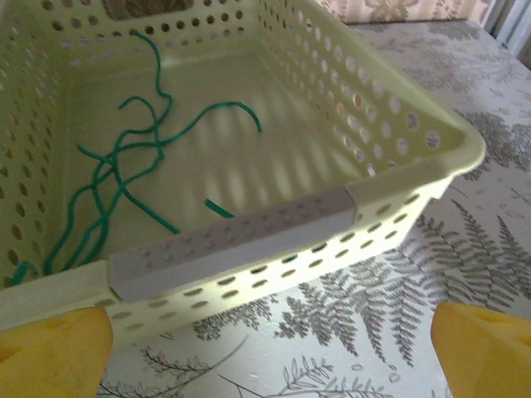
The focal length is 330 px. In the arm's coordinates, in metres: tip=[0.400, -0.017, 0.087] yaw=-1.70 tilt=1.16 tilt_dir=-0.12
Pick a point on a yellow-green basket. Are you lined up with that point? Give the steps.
Yellow-green basket: at (232, 239)
Where the gripper would land if lowered vertically: (274, 382)
Gap right in the image ≈ -0.012 m
Gap up in the image ≈ 0.022 m
Image right, in the arm's axes = (cos(yaw), sin(yaw)) = (cos(-1.70), sin(-1.70)) = (-0.129, -0.992)
Image up, in the arm's axes = (-sin(yaw), cos(yaw)) = (0.992, -0.129)
Move = gap right · image right + gap up · image up = -0.012 · (-0.129, -0.992) + 0.022 · (0.992, -0.129) = (0.023, 0.009) m
New position = tip + move = (0.400, -0.017) + (0.023, 0.009) = (0.423, -0.008) m
Length of the move = √(0.023² + 0.009²) = 0.025 m
Lined up (within 0.02 m)? 0.025 ≥ 0.02, so no
